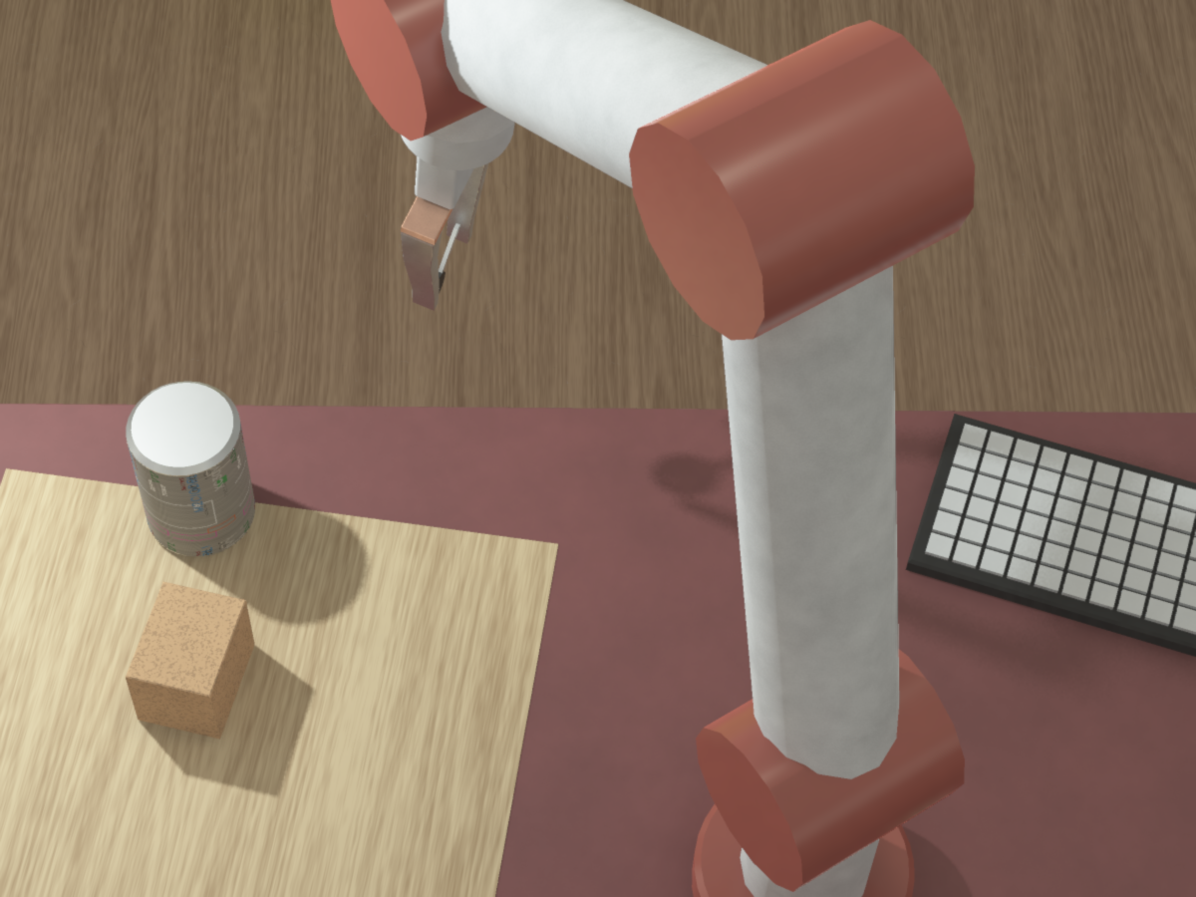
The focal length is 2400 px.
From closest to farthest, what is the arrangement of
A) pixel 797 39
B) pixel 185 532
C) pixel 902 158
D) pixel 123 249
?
1. pixel 902 158
2. pixel 185 532
3. pixel 123 249
4. pixel 797 39

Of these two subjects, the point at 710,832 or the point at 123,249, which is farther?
the point at 123,249

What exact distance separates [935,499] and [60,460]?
608 mm

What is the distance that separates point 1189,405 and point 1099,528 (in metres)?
1.079

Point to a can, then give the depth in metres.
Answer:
(191, 467), 1.542 metres

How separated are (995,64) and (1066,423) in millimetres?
1321

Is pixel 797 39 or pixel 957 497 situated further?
pixel 797 39

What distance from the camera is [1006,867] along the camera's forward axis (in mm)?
1522

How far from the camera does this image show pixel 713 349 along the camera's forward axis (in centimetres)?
269.6

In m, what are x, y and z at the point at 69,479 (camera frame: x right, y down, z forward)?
(-0.366, 0.022, 1.664)

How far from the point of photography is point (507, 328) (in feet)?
8.875

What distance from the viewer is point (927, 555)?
5.352 feet

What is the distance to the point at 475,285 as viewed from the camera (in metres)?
2.737

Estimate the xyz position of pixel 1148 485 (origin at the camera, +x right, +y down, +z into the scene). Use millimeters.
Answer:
(382, 26, 1665)

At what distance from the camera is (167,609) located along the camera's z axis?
1.540m

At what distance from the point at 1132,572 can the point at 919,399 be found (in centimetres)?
105.0

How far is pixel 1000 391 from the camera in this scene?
8.773 ft

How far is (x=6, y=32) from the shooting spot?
2.932 meters
